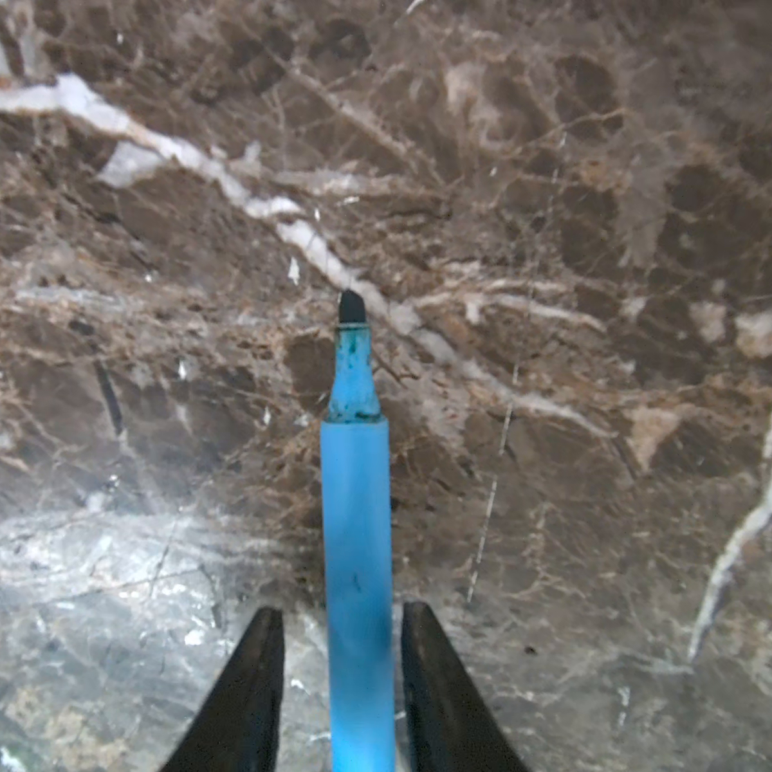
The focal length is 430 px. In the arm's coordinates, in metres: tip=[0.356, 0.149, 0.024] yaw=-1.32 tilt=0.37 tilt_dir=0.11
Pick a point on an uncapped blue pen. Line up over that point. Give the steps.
Uncapped blue pen: at (354, 500)
Going straight down, the gripper lands at: (343, 630)
Offset right in the image ≈ 0.002 m
Offset up in the image ≈ 0.027 m
Image right, in the arm's axes = (cos(yaw), sin(yaw)) = (cos(-1.32), sin(-1.32)) = (0.248, -0.969)
Image up, in the arm's axes = (-sin(yaw), cos(yaw)) = (0.969, 0.248)
Move = offset right * image right + offset up * image up = 0.002 * (0.248, -0.969) + 0.027 * (0.969, 0.248) = (0.027, 0.005) m
Target = tip + move = (0.356, 0.149) + (0.027, 0.005) = (0.383, 0.154) m
Length of the move = sqrt(0.027^2 + 0.005^2) = 0.027 m
Lined up already (within 0.02 m)? 0.027 >= 0.02, so no
